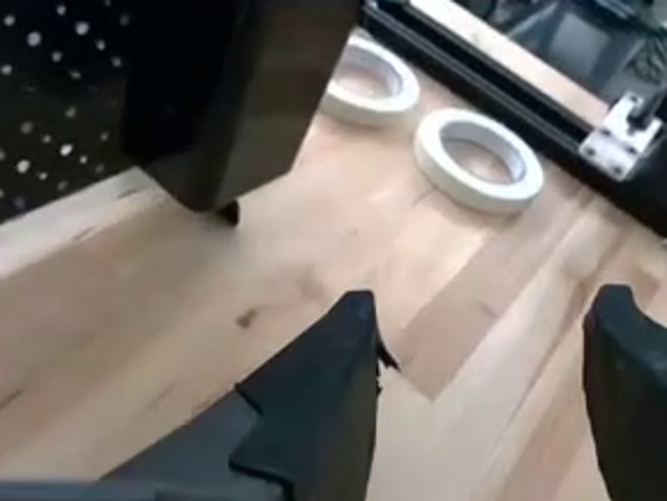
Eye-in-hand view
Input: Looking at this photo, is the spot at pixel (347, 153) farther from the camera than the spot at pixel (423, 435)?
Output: yep
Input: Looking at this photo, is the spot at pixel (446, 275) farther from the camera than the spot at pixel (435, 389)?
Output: yep
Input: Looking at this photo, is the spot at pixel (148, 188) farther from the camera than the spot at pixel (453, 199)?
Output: nope
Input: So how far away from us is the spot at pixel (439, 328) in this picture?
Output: about 49.3 cm
